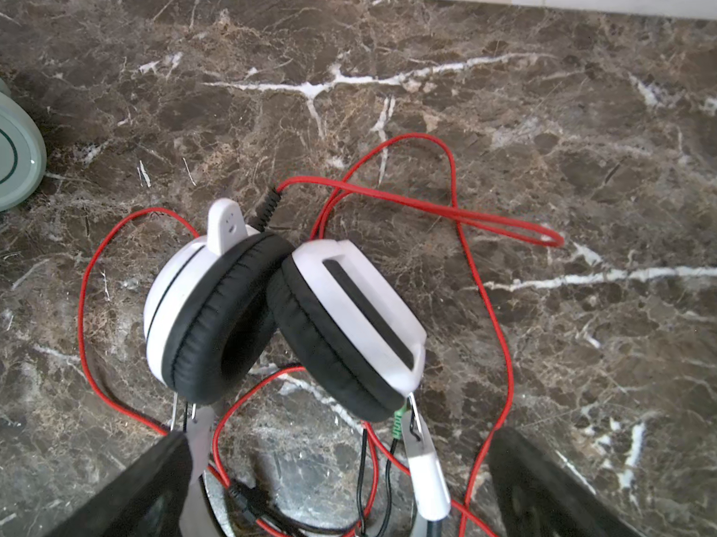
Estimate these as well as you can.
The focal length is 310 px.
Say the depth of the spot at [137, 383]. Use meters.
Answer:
0.237
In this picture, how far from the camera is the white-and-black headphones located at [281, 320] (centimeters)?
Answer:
14.2
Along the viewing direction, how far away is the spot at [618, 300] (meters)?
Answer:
0.222
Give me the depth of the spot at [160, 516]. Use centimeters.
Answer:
7.9
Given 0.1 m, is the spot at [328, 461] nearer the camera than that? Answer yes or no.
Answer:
no
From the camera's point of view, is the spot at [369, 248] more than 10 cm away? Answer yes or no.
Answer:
yes
